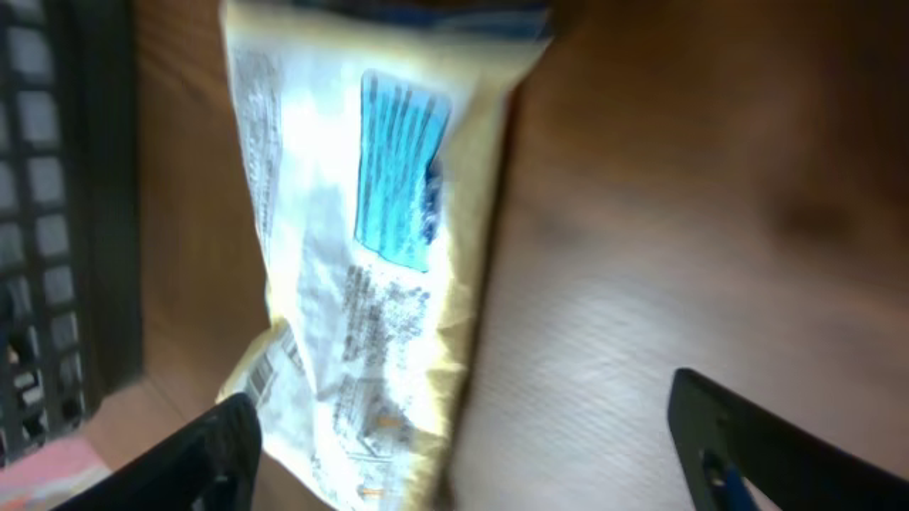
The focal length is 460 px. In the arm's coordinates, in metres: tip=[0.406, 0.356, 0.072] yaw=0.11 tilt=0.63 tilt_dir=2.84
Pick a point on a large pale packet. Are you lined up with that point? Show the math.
Large pale packet: pixel (371, 100)
Spot straight below the gripper: (573, 321)
Offset right in the picture ~ -0.051 m
Offset up in the picture ~ 0.071 m
Picture right, in the arm's axes = (cos(yaw), sin(yaw)) = (cos(0.11), sin(0.11)) = (0.994, 0.110)
Picture up, in the arm's axes = (-sin(yaw), cos(yaw)) = (-0.110, 0.994)
Move = offset right * picture right + offset up * picture up = -0.051 * (0.994, 0.110) + 0.071 * (-0.110, 0.994) = (-0.059, 0.065) m
Goal = tip + move = (0.406, 0.356) + (-0.059, 0.065) = (0.347, 0.421) m
Distance to move = sqrt((-0.059)**2 + 0.065**2) = 0.088 m
Lined up (within 0.02 m)? 0.088 >= 0.02, so no
